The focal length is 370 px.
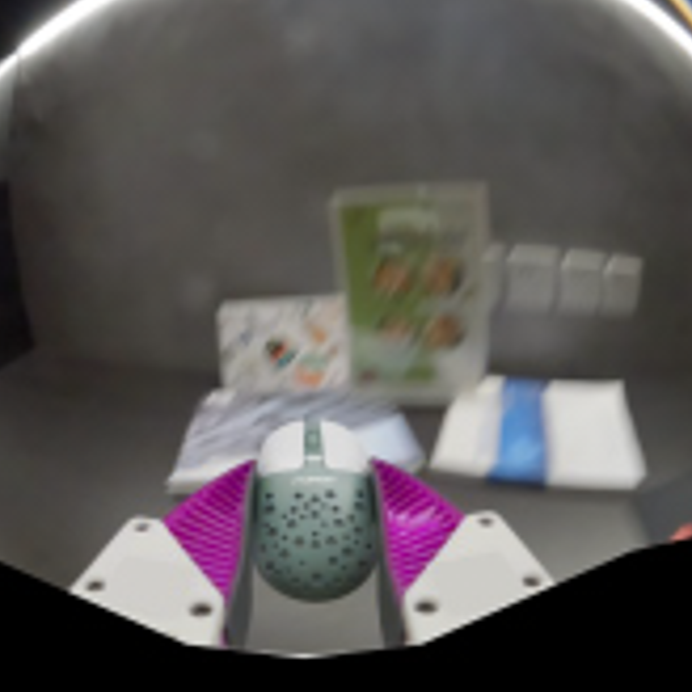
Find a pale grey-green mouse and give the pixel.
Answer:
[310,525]

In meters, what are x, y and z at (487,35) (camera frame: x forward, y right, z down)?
(0.399, 0.254, -0.493)

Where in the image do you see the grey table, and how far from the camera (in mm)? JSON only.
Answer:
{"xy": [86, 424], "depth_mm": 499}

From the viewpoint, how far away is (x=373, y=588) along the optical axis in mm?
283

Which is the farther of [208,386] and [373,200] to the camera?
[208,386]

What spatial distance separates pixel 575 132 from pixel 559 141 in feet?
0.14

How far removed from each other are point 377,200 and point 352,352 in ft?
0.75

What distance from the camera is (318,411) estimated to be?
1.786ft

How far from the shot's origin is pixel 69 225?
62.5 cm

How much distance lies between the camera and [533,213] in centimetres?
51.0

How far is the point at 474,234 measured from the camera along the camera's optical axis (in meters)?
0.47

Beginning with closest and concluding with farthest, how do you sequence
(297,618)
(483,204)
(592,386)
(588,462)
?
1. (297,618)
2. (588,462)
3. (483,204)
4. (592,386)

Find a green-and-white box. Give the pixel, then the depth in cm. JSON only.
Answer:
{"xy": [411, 289], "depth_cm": 51.1}

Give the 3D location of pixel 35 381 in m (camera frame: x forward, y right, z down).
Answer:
(0.615, -0.697, 0.096)

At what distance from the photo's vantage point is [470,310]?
508 mm

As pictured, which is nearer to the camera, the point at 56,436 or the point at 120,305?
the point at 56,436

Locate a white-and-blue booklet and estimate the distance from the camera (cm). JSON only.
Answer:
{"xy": [537, 432], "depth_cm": 44.5}

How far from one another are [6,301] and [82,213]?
396 millimetres

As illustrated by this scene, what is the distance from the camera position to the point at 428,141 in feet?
1.62

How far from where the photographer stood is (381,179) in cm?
52.8

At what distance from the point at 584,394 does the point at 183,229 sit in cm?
74.9
